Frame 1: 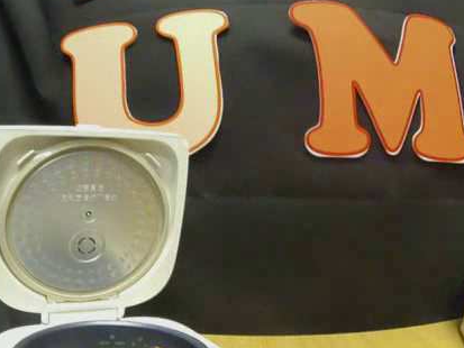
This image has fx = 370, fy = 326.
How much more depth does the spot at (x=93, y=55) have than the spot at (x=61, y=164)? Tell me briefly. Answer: Something like 304 millimeters.
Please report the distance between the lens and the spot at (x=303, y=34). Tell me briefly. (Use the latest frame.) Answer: 605 millimeters, roughly.
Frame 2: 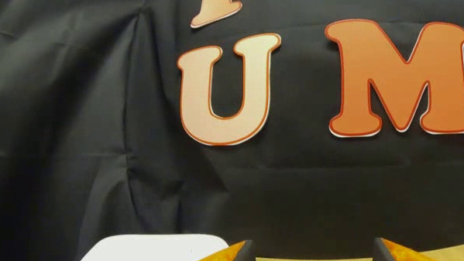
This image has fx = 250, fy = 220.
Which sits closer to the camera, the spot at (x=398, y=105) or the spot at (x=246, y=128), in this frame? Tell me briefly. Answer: the spot at (x=398, y=105)
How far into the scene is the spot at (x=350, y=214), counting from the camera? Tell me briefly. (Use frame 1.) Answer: 622 millimeters from the camera.
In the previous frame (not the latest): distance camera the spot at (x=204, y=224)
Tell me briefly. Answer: Looks like 644 millimeters.
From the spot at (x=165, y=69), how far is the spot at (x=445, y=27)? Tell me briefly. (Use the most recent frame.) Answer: Roughly 851 millimeters.
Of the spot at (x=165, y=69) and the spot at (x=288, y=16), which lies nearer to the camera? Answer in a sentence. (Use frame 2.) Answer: The spot at (x=288, y=16) sits closer.
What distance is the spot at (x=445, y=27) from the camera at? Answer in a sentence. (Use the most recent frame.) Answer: The depth is 368 millimeters.
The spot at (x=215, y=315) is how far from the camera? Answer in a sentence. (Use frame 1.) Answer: It's 679 millimeters away.
